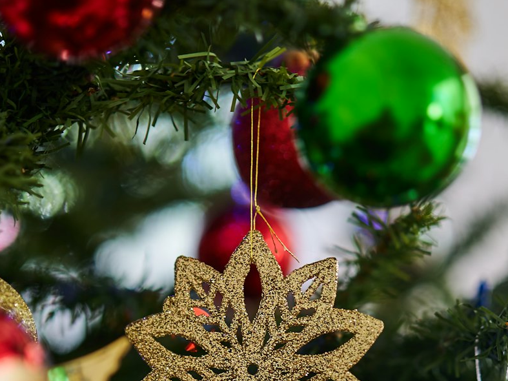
To pick up the green christmas bauble seen at (388, 118), how wide is it across? 6 centimeters
How far is the green christmas bauble seen at (388, 118) from where the picture was taken? 40 centimeters
How far is the green christmas bauble seen at (388, 118) from the gold glitter snowflake ornament seen at (252, 369)? 15 centimeters
